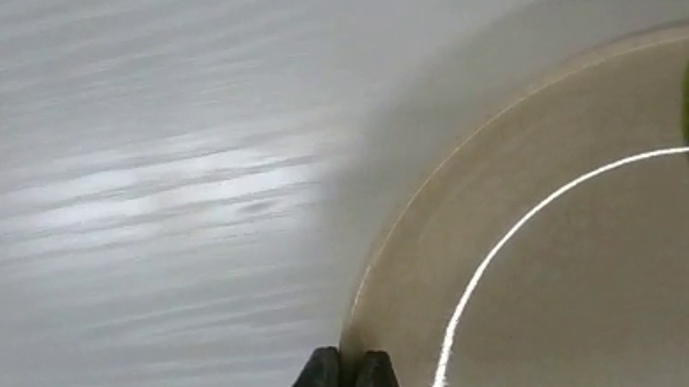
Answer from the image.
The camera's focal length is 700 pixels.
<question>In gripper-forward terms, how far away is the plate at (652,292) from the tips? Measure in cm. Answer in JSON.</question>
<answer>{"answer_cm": 1.1}</answer>
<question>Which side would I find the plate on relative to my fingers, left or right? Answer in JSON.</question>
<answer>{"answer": "right"}</answer>
